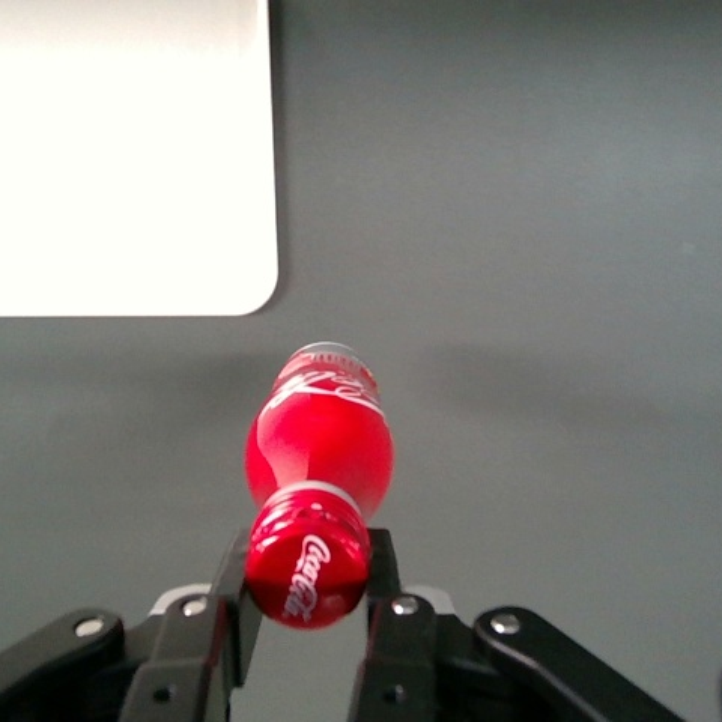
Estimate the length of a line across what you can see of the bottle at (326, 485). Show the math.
Real span ≈ 4.3 cm
Opposite edges: (248, 485), (388, 485)
Span in pixels = 388 - 248 = 140 px
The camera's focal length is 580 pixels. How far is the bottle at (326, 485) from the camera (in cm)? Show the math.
Distance = focal length · real span / span in pixels = 580 · 4.3 / 140 = 17.8 cm
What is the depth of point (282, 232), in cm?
44.8
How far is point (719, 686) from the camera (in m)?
0.530
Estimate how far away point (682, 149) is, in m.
0.425
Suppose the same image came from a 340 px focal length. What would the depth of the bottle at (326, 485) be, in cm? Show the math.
Distance = focal length · real span / span in pixels = 340 · 4.3 / 140 = 10.4 cm
